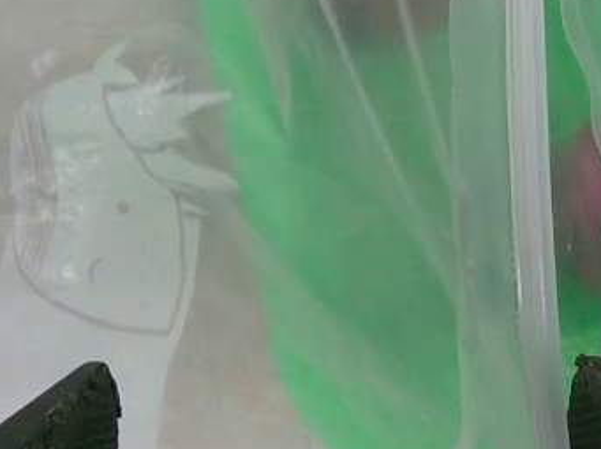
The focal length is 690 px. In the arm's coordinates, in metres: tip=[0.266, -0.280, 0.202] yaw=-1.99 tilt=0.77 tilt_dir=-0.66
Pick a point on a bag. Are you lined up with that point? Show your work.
Bag: pixel (2, 240)
Spot straight below the gripper: (234, 363)
Offset right in the picture ≈ -0.093 m
Offset up in the picture ≈ 0.047 m
Picture right, in the arm's axes = (cos(yaw), sin(yaw)) = (cos(-1.99), sin(-1.99)) = (-0.407, -0.913)
Picture up, in the arm's axes = (-sin(yaw), cos(yaw)) = (0.913, -0.407)
Move = offset right × picture right + offset up × picture up = -0.093 × (-0.407, -0.913) + 0.047 × (0.913, -0.407) = (0.081, 0.066) m
Goal = tip + move = (0.266, -0.280) + (0.081, 0.066) = (0.347, -0.214) m
Distance to move = √(0.081² + 0.066²) = 0.104 m
Lined up (within 0.02 m)? 0.104 ≥ 0.02, so no
